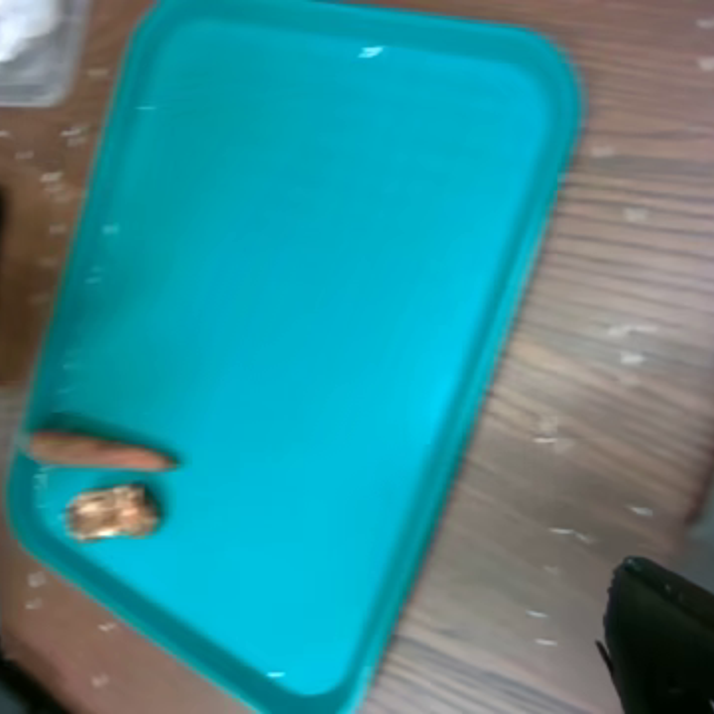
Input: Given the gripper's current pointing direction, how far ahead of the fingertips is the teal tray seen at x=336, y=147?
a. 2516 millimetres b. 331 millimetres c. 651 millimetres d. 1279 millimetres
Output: b
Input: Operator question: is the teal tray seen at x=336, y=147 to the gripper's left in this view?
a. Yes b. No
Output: b
